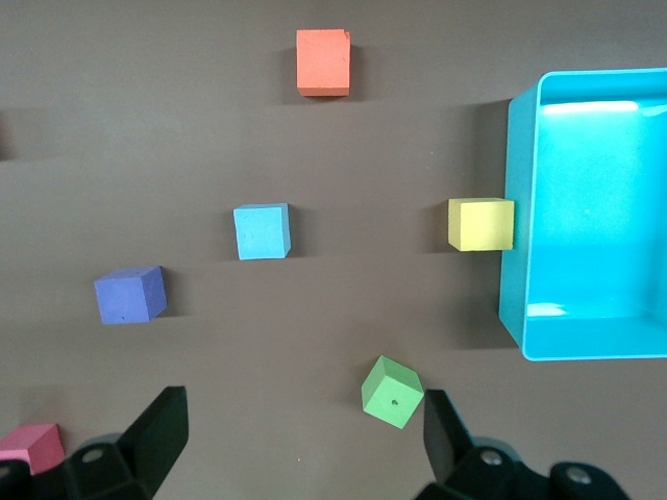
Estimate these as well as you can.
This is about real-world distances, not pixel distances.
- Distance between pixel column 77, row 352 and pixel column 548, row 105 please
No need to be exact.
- around 74 centimetres
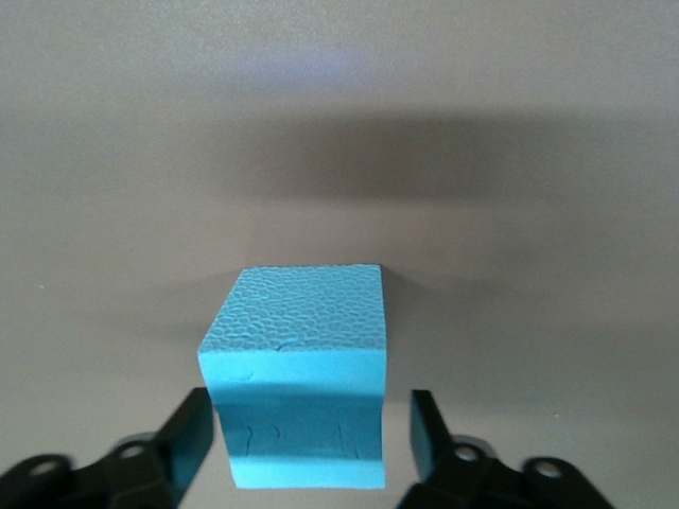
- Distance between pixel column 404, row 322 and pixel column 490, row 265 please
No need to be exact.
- around 5 centimetres
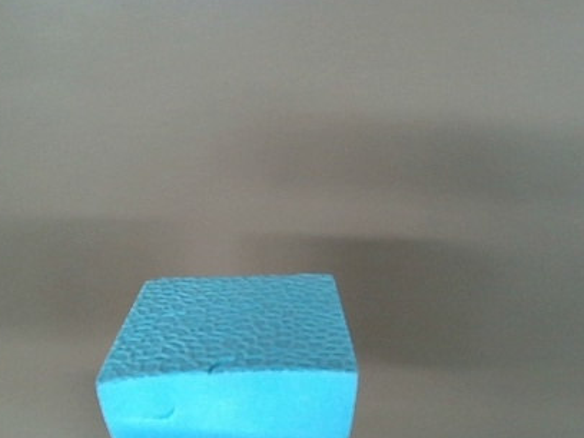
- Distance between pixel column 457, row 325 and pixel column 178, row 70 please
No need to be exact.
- around 21 centimetres
